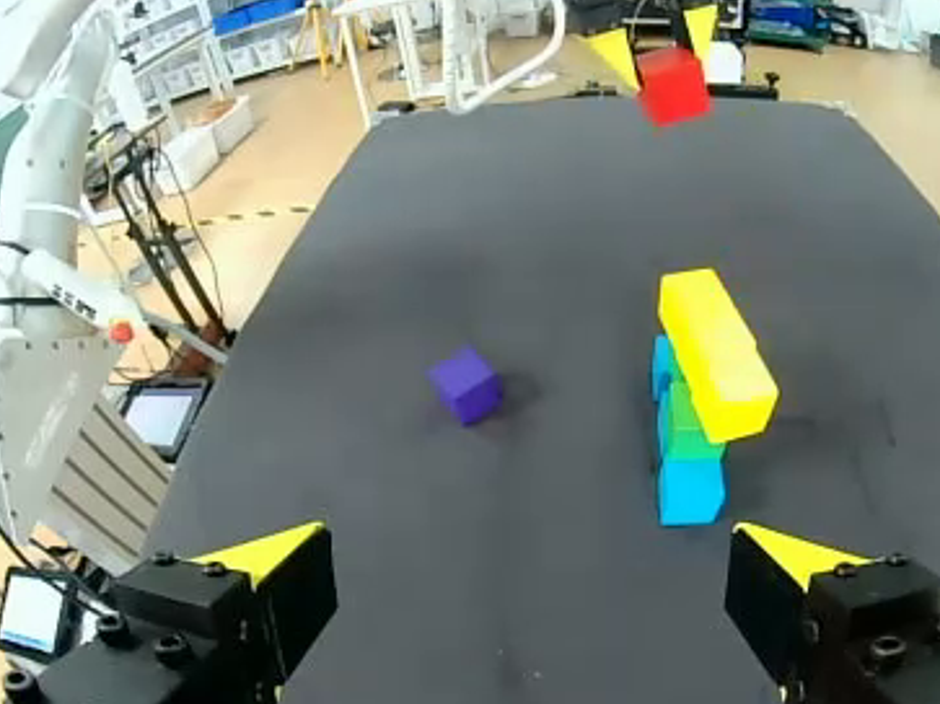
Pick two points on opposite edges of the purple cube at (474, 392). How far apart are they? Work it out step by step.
Real size ≈ 4.2 cm
Edge pixels: (448, 359), (490, 412)
Size in pixels = √((490 − 448)² + (412 − 359)²) = 68 px
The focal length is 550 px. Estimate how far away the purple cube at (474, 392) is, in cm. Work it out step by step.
Distance = focal length × real size ÷ size in pixels = 550 × 4.2 ÷ 68 = 34.0 cm
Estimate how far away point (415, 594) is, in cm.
26.6
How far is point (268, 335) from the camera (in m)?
0.42
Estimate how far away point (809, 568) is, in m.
0.08
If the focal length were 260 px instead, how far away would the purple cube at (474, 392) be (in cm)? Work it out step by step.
Distance = focal length × real size ÷ size in pixels = 260 × 4.2 ÷ 68 = 16.1 cm
